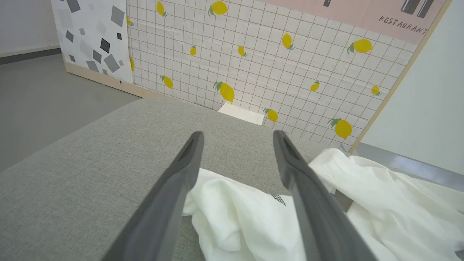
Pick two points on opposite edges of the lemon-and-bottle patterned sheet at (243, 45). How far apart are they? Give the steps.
True size ≈ 125.1 cm
Opposite edges: (127, 13), (392, 87)
Size in pixels = √((392 - 127)² + (87 - 13)²) = 275 px
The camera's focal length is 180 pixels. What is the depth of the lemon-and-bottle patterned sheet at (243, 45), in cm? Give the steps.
Distance from the camera = focal length × true size / size in pixels = 180 × 125.1 / 275 = 81.9 cm
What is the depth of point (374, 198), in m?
0.226
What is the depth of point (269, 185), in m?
0.246
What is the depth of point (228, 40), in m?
0.799
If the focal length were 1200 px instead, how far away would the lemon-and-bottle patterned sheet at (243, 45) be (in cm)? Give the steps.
Distance from the camera = focal length × true size / size in pixels = 1200 × 125.1 / 275 = 545.9 cm
